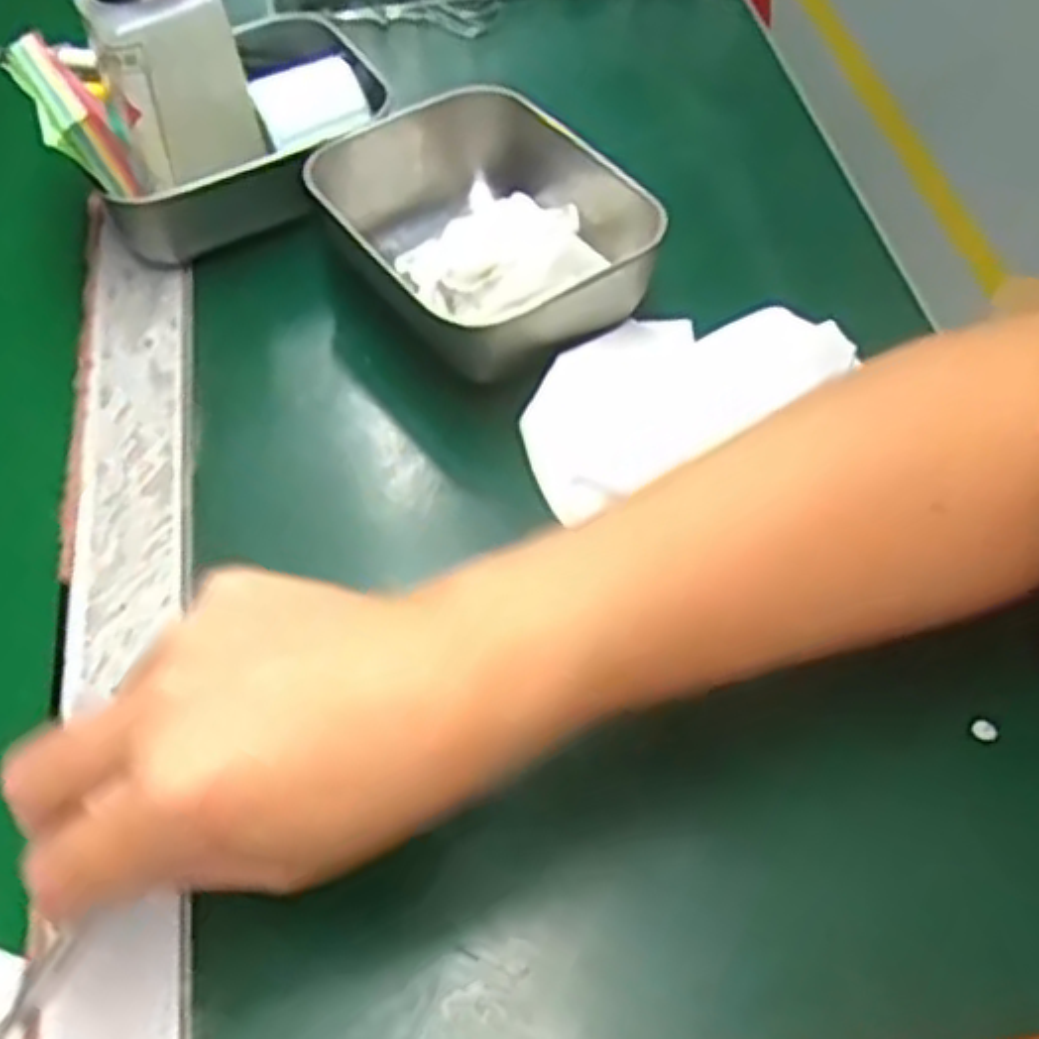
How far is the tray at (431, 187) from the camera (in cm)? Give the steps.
Edge pixels: (389, 113), (606, 328)
Physical span ≈ 12.4 cm
Apparent span = √((606 − 389)² + (328 − 113)²) = 305 px
Focal length ≈ 1230 px
Depth = focal length × physical span / apparent span = 1230 × 12.4 / 305 = 50.0 cm
